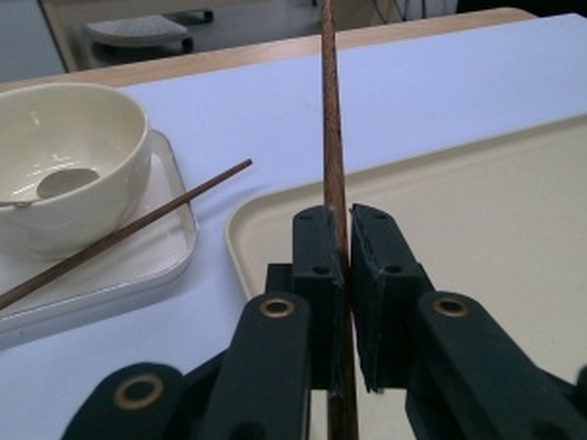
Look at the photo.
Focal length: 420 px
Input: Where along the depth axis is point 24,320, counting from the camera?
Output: 21.6 centimeters.
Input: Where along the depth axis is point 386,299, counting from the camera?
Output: 7.7 centimeters.
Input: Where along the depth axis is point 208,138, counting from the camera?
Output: 34.9 centimeters.
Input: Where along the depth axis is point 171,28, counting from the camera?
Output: 174.9 centimeters.
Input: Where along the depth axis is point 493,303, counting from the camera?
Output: 23.6 centimeters.
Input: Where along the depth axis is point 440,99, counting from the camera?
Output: 39.8 centimeters.
